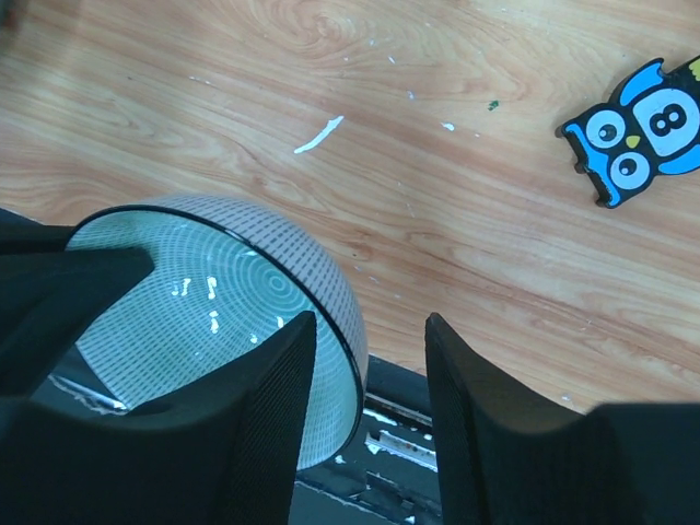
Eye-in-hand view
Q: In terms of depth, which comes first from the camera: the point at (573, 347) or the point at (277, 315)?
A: The point at (277, 315).
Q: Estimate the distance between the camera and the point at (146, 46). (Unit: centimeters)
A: 28.1 centimeters.
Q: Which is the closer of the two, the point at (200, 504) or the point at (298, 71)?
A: The point at (200, 504).
